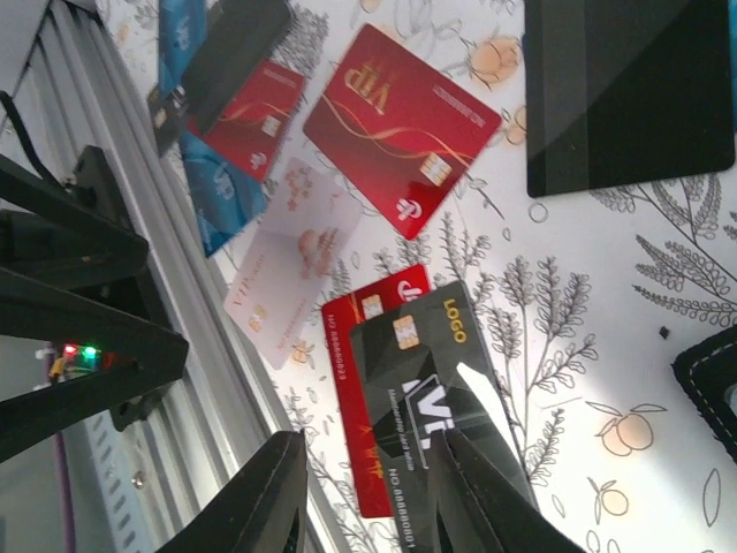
the surface at (139, 495) → the surface at (627, 318) length: 0.27 m
the surface at (15, 380) depth value: 0.41 m
farther item, the surface at (627, 318) vs the surface at (424, 240): the surface at (424, 240)
depth at the surface at (139, 495): 0.27 m
the surface at (156, 289) distance to camera: 0.28 m
